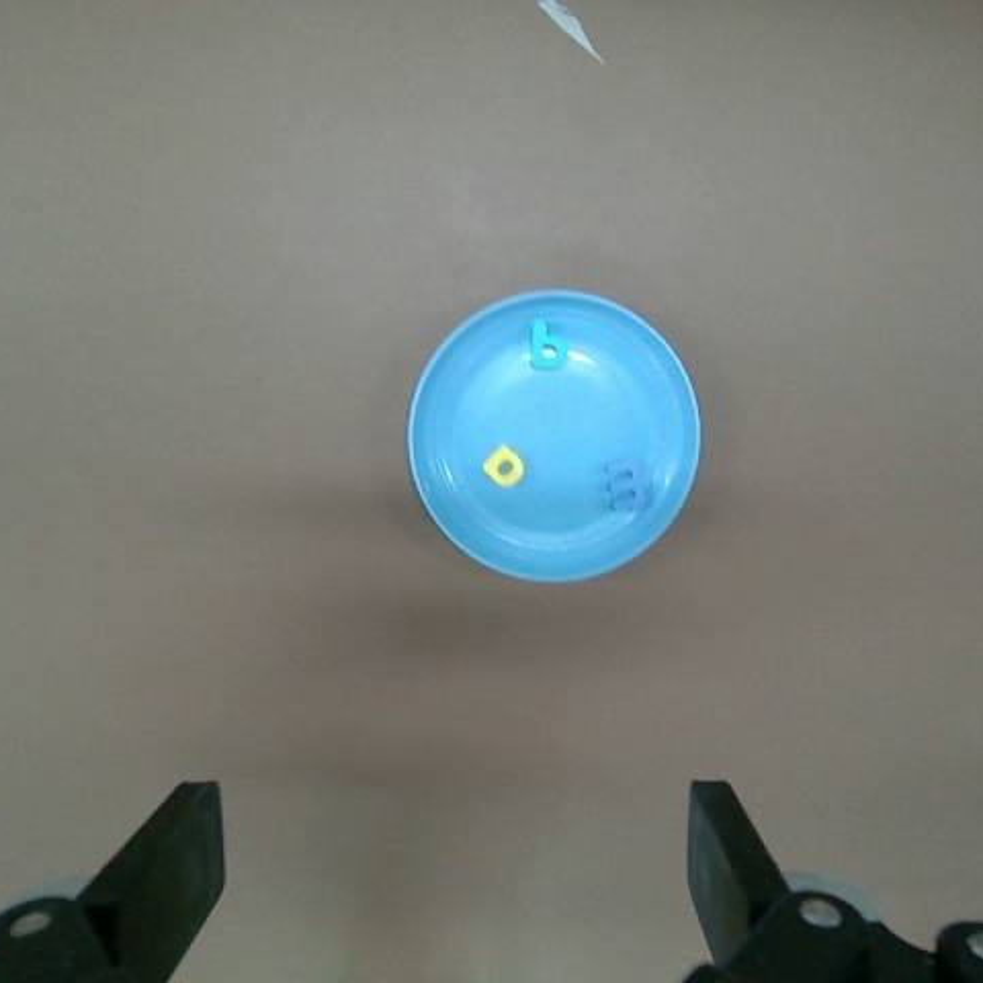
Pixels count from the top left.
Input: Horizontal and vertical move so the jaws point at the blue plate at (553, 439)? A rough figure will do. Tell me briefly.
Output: Jog 0.04m to the right and 0.07m up.
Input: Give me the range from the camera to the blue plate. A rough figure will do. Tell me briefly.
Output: Roughly 0.55m from the viewpoint.
